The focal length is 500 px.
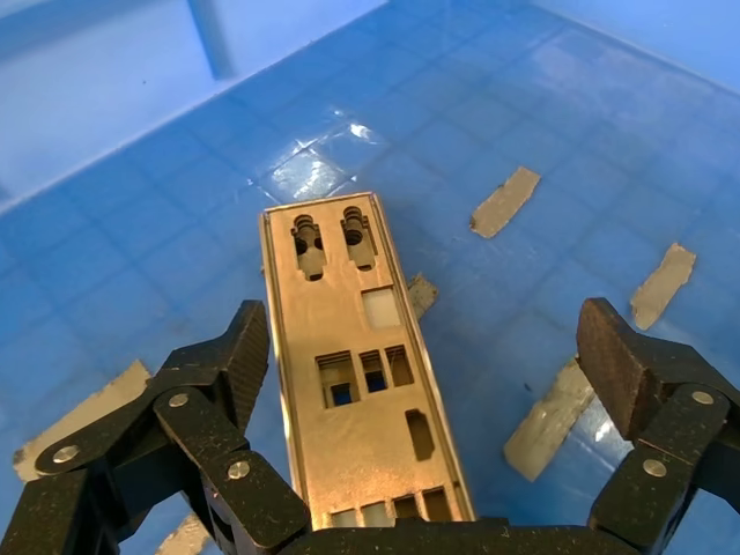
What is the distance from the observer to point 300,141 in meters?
0.242

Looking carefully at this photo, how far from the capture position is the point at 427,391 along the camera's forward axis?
0.147m

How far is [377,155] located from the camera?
0.236m

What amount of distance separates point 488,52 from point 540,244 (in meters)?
0.135

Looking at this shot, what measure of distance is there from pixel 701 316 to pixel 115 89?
0.849 ft

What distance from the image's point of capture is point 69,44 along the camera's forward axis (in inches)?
7.94

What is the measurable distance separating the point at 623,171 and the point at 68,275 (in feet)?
0.794

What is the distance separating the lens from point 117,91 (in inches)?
8.83

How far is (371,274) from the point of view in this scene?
0.562 feet

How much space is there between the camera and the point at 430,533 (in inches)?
2.73

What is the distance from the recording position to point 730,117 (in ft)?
0.813

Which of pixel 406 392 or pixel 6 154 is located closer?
pixel 406 392

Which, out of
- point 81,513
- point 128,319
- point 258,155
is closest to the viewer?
point 81,513

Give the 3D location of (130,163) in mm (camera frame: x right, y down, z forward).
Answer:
(-110, -52, 235)

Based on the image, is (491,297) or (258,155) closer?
(491,297)

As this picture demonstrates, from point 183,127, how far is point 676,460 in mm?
241

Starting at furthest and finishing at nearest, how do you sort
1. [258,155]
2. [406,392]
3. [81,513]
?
[258,155] > [406,392] > [81,513]

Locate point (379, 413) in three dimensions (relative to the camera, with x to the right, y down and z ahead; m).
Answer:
(0.003, 0.039, 0.143)

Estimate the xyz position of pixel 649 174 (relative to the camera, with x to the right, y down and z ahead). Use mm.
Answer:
(129, -48, 227)

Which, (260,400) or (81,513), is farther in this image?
(260,400)

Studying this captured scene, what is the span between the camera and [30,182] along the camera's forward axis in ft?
0.721

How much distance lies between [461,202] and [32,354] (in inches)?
6.91

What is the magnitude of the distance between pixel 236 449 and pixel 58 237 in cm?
16.7
